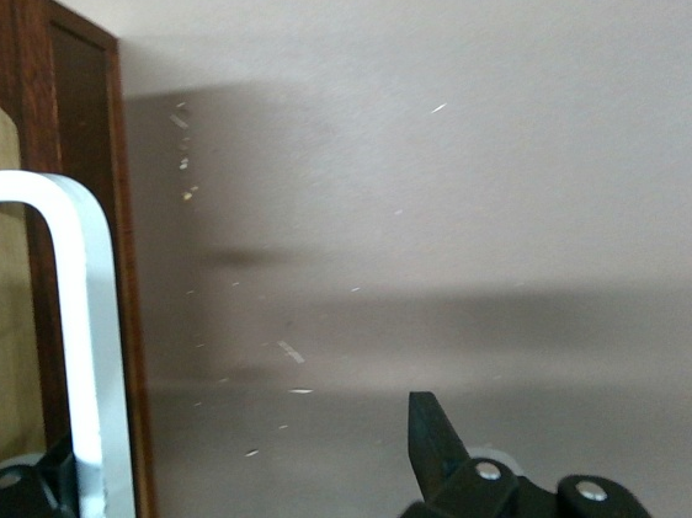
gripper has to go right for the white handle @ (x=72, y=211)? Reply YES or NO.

NO

